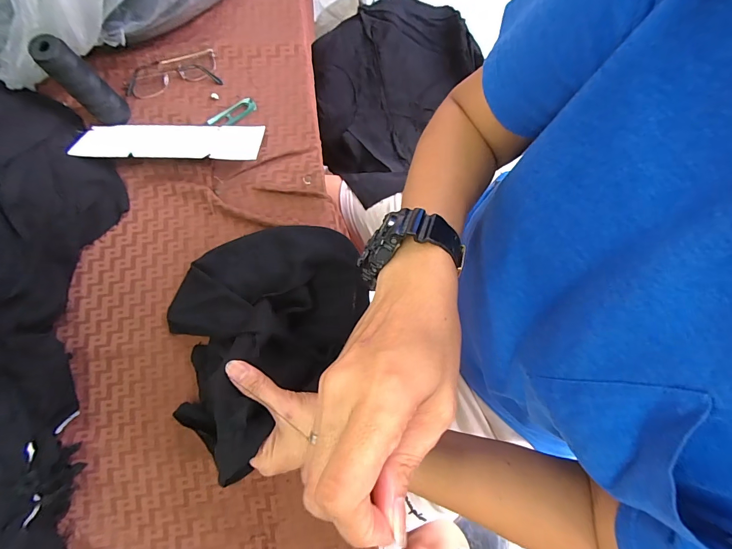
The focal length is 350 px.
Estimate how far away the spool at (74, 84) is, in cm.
42.5
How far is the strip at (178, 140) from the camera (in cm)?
45.8
